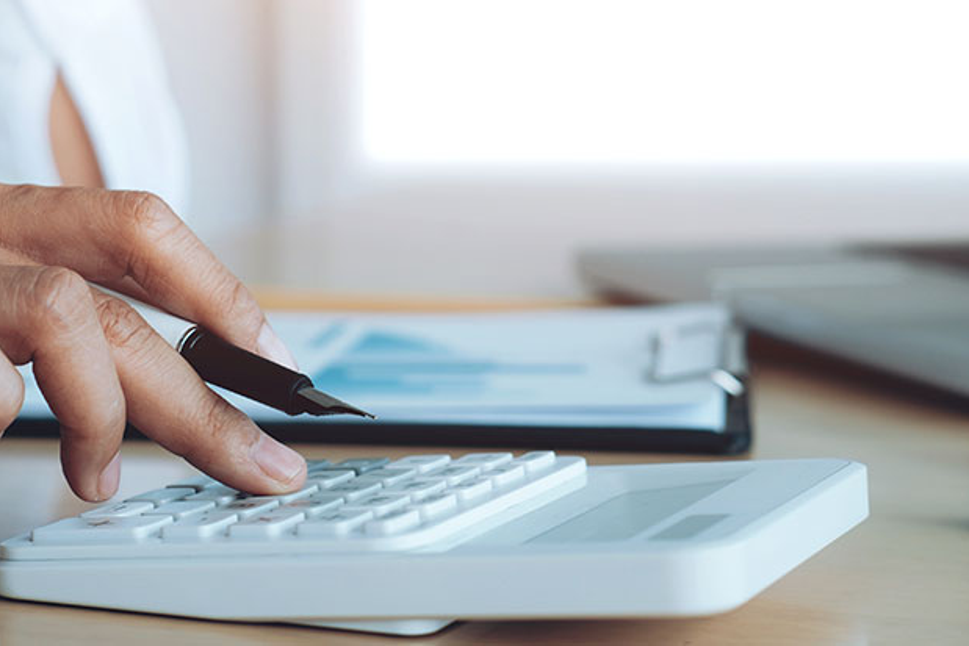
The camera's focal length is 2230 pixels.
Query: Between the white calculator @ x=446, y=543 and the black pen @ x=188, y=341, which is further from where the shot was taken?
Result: Probably the black pen.
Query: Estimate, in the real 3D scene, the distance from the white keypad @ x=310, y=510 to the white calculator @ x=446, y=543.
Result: roughly 3.2 centimeters
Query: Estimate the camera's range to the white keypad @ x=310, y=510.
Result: The white keypad @ x=310, y=510 sits about 44.4 centimeters away.
